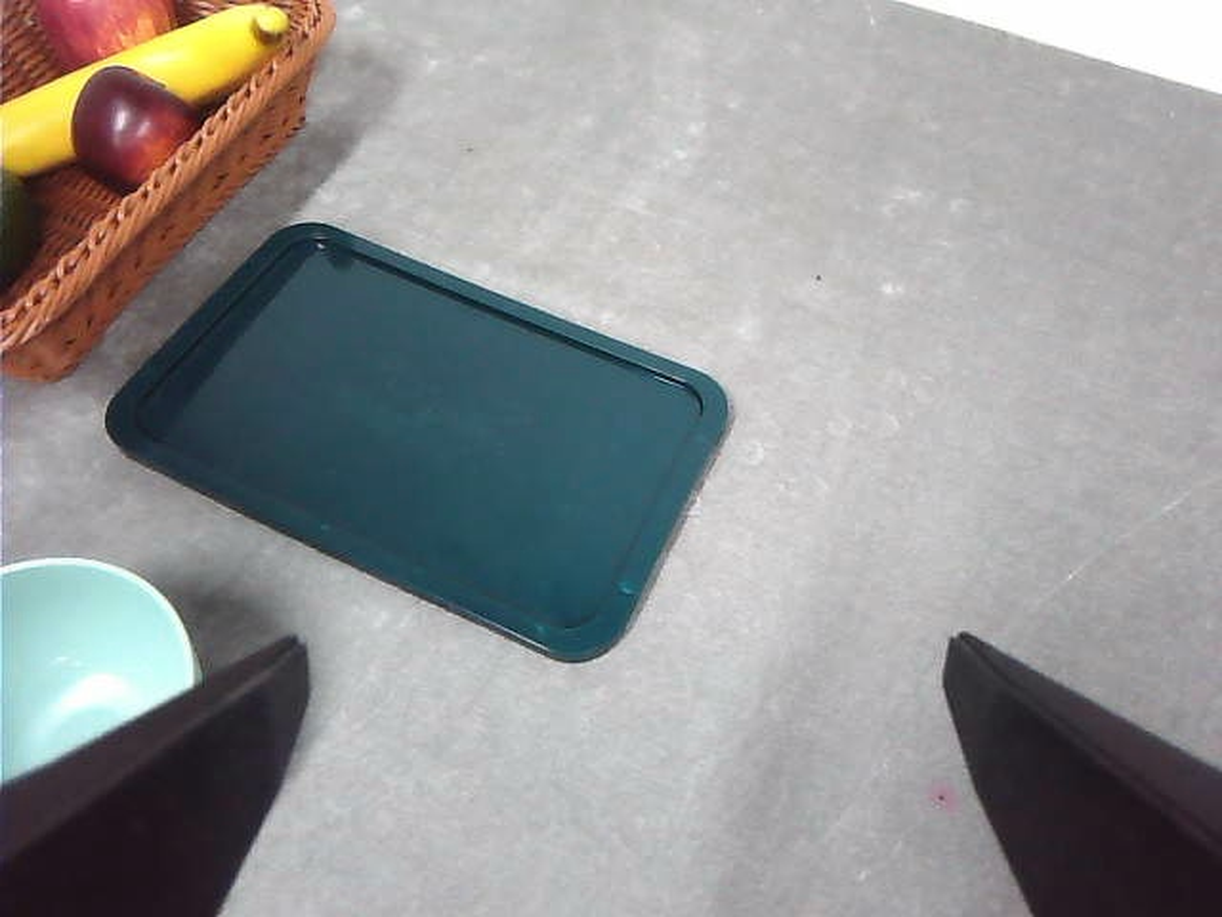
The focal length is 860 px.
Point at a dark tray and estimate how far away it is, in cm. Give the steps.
Position in the image: (421, 428)
Edge pixels: (191, 316), (676, 538)
Size in the image = √((676 - 191)² + (538 - 316)²) = 533 px
True size ≈ 27.3 cm
Distance = focal length × true size / size in the image = 860 × 27.3 / 533 = 44.0 cm
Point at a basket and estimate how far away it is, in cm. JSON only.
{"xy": [113, 239], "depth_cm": 39.7}
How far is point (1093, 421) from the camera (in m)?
0.440
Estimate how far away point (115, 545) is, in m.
0.381
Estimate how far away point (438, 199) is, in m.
0.506
